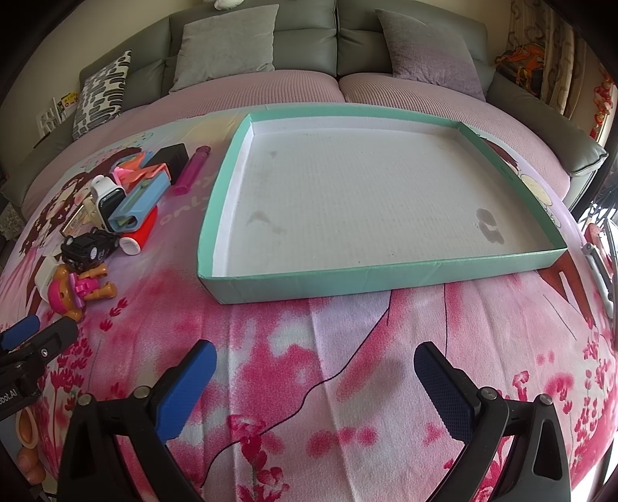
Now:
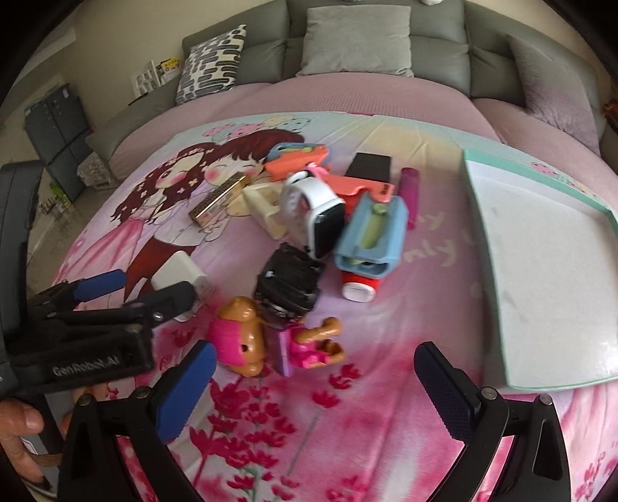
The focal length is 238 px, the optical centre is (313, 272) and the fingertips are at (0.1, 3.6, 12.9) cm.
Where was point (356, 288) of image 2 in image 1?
[125, 242]
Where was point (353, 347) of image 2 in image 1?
[127, 286]
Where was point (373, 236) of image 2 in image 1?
[133, 202]
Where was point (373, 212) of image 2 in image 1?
[141, 187]
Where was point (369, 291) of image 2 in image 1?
[134, 242]
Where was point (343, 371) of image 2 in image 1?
[118, 304]
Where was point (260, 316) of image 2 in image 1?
[68, 270]
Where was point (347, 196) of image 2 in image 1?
[132, 182]
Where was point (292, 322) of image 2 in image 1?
[79, 269]
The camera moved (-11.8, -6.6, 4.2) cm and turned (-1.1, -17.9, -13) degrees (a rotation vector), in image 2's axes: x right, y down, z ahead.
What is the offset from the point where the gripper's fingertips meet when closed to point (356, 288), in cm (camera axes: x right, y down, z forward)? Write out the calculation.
Match in image 1: (125, 242)
Lens distortion: too large to triangulate
Depth by eye ≈ 14.5 cm
Right of the camera = (x − centre x) × depth / focal length = (356 − 313) × 14.5 / 238 = 2.6 cm
Down from the camera = (y − centre y) × depth / focal length = (288 − 272) × 14.5 / 238 = 1.0 cm
Offset = (right, down, depth) − fingertips = (2.6, 1.0, 14.5) − (0.1, 3.6, 12.9) = (2.5, -2.6, 1.6) cm
If I closed now, would that point be between the fingertips? no
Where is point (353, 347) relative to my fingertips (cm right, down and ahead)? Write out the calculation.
Match in image 1: (127, 286)
Lens distortion: too large to triangulate
Depth by eye ≈ 13.9 cm
Right of the camera ≈ 2.5 cm
Down from the camera ≈ 4.6 cm
Offset = (right, down, depth) − fingertips = (2.5, 4.6, 13.9) − (0.1, 3.6, 12.9) = (2.4, 1.0, 1.0) cm
If I closed now, would that point be between the fingertips? maybe
